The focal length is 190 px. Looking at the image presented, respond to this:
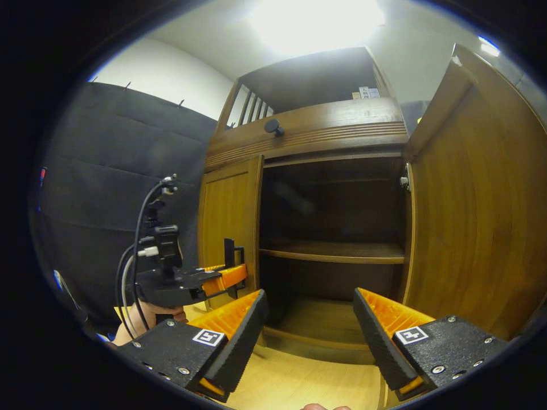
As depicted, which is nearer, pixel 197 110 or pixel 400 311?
pixel 400 311

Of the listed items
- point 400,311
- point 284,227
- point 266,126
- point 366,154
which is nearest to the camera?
point 400,311

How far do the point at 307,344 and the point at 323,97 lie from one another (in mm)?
1134

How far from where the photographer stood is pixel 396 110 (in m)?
0.275

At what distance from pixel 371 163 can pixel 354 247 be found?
0.243 metres

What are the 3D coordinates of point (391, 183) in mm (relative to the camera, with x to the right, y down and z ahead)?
(409, -92, 539)

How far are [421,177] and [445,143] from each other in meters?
0.091

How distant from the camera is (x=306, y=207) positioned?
697mm

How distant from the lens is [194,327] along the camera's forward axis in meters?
0.074

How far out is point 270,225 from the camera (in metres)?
0.766

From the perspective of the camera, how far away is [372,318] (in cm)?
8.0

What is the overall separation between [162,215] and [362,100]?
1.248 meters

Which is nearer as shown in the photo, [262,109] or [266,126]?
[266,126]

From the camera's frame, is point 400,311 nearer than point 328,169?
Yes

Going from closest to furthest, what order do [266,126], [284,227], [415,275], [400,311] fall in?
[400,311], [415,275], [266,126], [284,227]

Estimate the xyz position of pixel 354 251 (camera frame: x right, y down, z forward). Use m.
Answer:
(0.172, 0.117, 0.356)

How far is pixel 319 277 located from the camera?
0.667 meters

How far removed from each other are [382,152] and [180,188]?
1244 millimetres

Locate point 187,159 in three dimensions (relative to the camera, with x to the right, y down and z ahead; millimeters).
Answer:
(-661, -377, 1231)

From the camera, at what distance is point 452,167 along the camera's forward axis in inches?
4.50

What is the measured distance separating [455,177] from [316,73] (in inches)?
31.63

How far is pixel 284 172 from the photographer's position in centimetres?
48.3

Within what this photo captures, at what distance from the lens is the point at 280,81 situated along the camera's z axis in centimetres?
69.9
